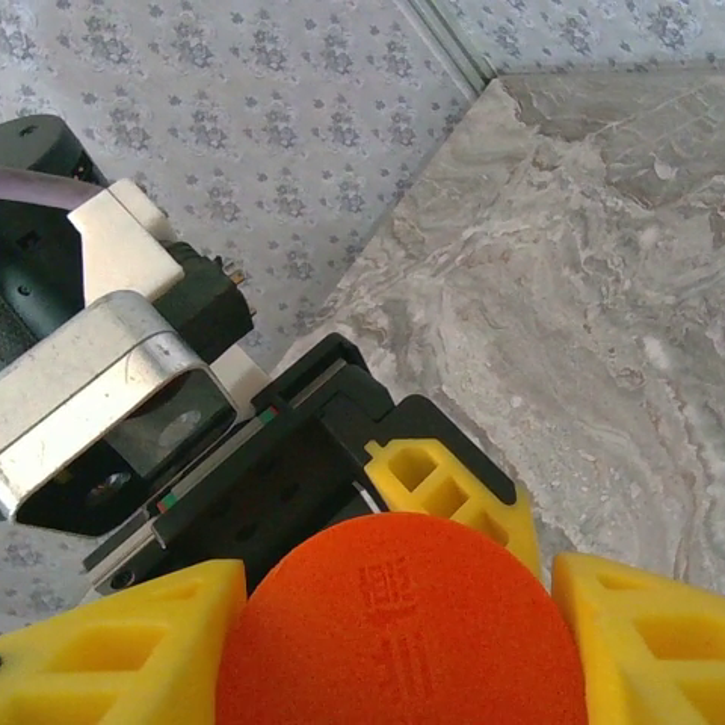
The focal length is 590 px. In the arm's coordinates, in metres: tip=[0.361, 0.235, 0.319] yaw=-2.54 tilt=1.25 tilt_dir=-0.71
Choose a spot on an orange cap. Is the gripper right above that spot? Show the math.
Orange cap: pixel (404, 627)
Spot straight below the gripper: (396, 586)
Gap right in the picture: about 0.009 m
Gap up in the picture: about -0.011 m
Picture right, in the arm's axes = (cos(yaw), sin(yaw)) = (cos(-2.54), sin(-2.54)) = (-0.824, -0.566)
Picture up, in the arm's axes = (-sin(yaw), cos(yaw)) = (0.566, -0.824)
Move = gap right * picture right + gap up * picture up = 0.009 * (-0.824, -0.566) + (-0.011) * (0.566, -0.824) = (-0.014, 0.004) m
Target = tip + move = (0.361, 0.235) + (-0.014, 0.004) = (0.347, 0.239) m
Distance to move = sqrt((-0.014)^2 + 0.004^2) = 0.015 m
Lined up (within 0.02 m)? 0.015 < 0.02, so yes
